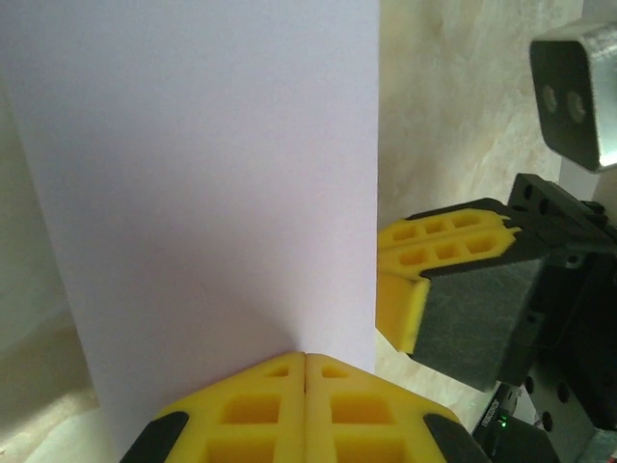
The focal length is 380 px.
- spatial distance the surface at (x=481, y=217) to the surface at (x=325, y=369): 10 cm
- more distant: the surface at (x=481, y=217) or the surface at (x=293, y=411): the surface at (x=481, y=217)
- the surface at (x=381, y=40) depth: 16 cm
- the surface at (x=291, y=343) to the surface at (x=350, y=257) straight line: 3 cm
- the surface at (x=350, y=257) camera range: 11 cm
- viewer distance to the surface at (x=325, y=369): 8 cm
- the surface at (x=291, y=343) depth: 10 cm
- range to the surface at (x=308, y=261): 10 cm
